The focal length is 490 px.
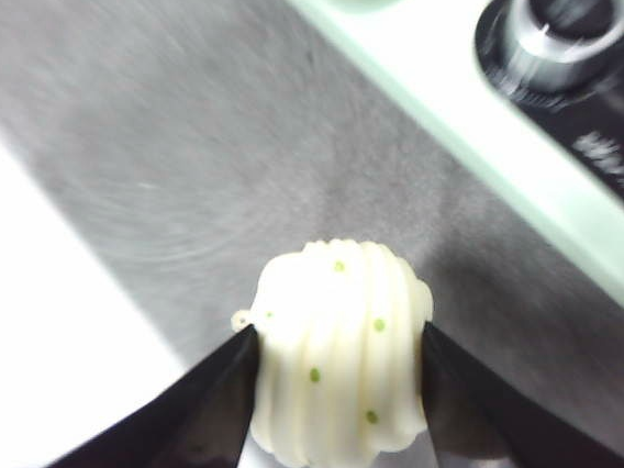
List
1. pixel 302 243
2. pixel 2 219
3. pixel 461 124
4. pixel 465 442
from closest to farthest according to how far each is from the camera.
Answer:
pixel 465 442
pixel 461 124
pixel 302 243
pixel 2 219

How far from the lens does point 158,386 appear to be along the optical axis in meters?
0.231

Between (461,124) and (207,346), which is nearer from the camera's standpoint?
(461,124)

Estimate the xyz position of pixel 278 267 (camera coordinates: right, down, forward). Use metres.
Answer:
(-0.009, 0.009, 0.134)

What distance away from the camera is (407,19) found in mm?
171

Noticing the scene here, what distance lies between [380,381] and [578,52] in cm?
10.8

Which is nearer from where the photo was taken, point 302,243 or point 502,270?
point 502,270

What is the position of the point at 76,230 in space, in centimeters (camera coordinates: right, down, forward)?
(-11.7, -0.2, 25.4)

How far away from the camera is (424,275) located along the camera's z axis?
0.701 ft

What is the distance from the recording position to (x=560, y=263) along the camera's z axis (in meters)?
0.202

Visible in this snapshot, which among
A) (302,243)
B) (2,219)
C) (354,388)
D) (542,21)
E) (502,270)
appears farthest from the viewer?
(2,219)

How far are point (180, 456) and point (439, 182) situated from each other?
169 mm

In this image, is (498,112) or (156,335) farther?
(156,335)

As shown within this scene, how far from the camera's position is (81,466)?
71 millimetres

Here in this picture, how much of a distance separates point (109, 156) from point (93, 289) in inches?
2.64

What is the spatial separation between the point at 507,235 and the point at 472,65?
78 mm

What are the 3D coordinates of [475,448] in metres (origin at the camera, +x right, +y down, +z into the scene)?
(0.027, 0.036, 0.083)

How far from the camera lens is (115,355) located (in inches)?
9.39

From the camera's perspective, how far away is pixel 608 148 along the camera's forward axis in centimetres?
15.2

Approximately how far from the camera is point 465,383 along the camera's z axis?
89 mm

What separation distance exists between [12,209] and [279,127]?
146 mm

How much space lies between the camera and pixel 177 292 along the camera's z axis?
0.237 meters

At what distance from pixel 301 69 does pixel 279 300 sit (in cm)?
15.1
